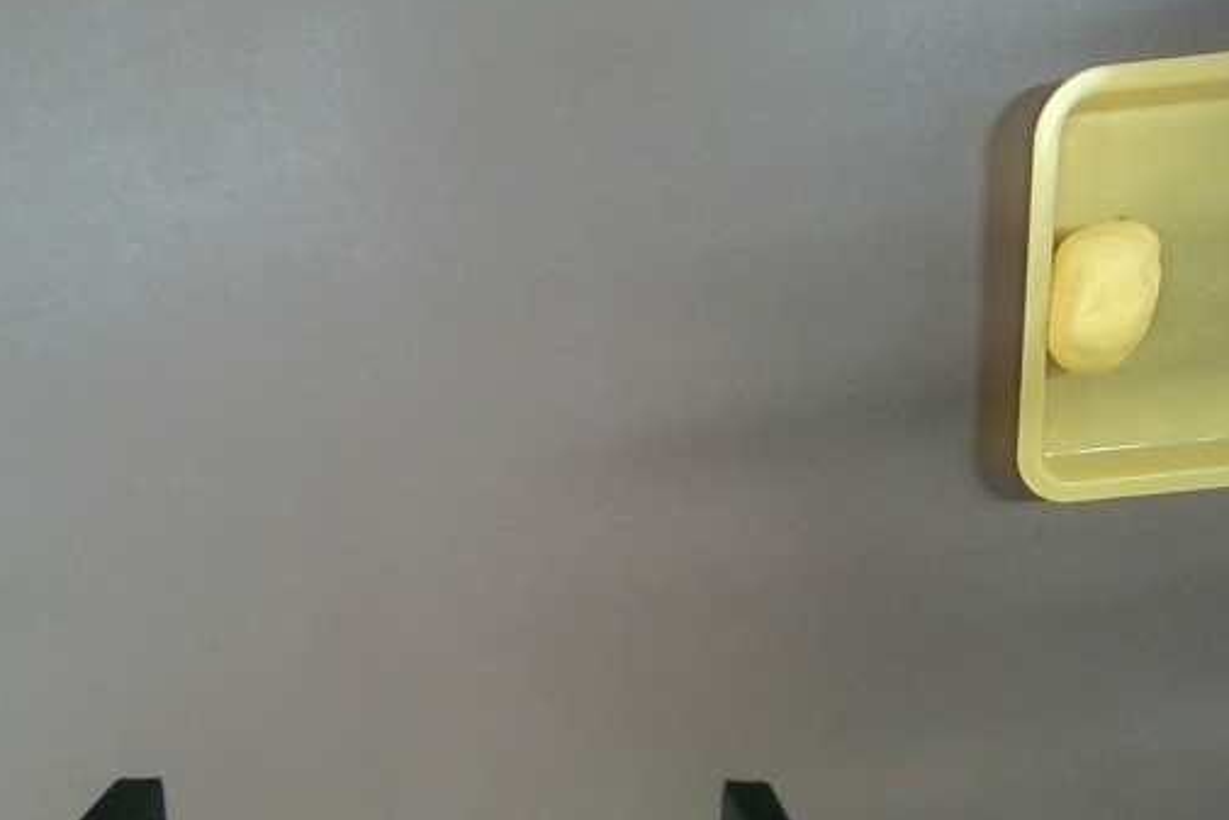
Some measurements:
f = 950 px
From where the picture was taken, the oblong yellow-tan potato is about 556 mm away.
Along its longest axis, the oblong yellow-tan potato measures 90 mm.
